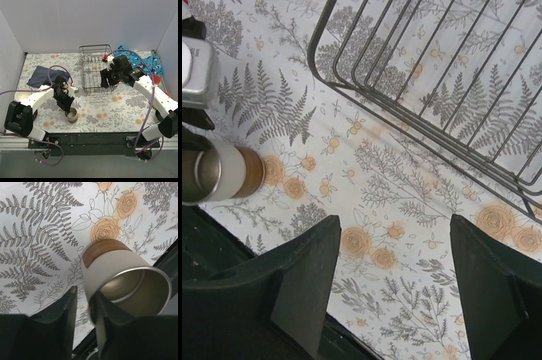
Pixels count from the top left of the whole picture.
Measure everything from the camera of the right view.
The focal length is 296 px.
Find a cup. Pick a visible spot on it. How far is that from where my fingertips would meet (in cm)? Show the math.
Where the fingertips would meet: at (394, 221), depth ~ 14.9 cm
Cup: at (210, 172), depth ~ 34.7 cm
Forward = object depth - fingertip depth = 34.7 - 14.9 = 19.8 cm
Right of the fingertips ~ -22.2 cm
Down from the fingertips ~ -3.1 cm
Straight-line distance = sqrt(forward**2 + right**2 + down**2) = sqrt(19.8**2 + (-22.2)**2 + (-3.1)**2) = 29.9 cm
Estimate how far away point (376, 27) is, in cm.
33.5
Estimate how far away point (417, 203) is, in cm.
35.2
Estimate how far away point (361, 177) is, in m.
0.36
